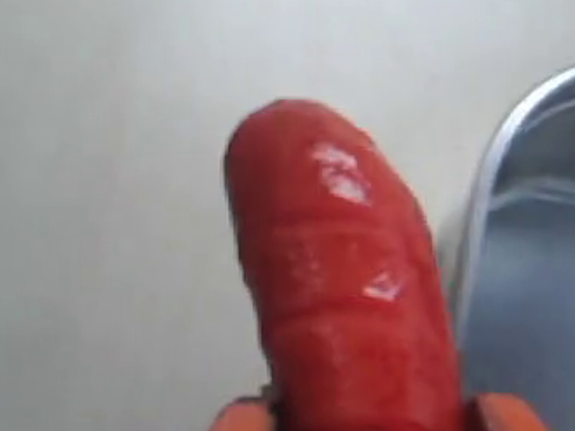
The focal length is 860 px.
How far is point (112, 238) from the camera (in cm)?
21.3
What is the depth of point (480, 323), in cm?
22.7
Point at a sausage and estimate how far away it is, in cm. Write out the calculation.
Location: (337, 257)
Edge pixels: (279, 401), (458, 383)
Apparent size = sqrt((458 - 279)^2 + (401 - 383)^2) = 180 px
True size ≈ 2.3 cm
Depth = focal length * true size / apparent size = 860 * 2.3 / 180 = 11.0 cm
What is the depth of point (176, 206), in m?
0.217
